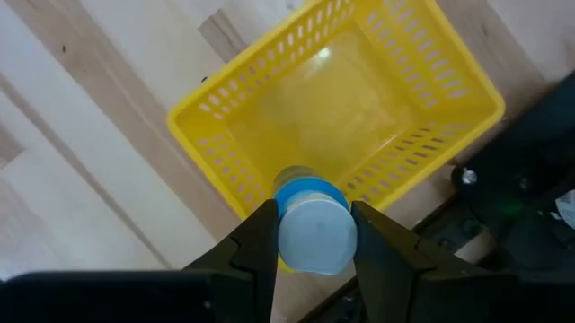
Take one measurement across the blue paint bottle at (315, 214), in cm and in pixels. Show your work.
True size: about 3.6 cm
Opposite edges: (312, 175), (320, 273)
Apparent size = sqrt((320 - 312)^2 + (273 - 175)^2) = 98 px
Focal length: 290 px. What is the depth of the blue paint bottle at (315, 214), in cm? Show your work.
Depth = focal length * true size / apparent size = 290 * 3.6 / 98 = 10.7 cm
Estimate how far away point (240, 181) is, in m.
0.167
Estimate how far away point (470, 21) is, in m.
0.211
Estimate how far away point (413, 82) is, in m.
0.197
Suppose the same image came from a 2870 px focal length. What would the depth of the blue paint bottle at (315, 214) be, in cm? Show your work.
Depth = focal length * true size / apparent size = 2870 * 3.6 / 98 = 105.4 cm
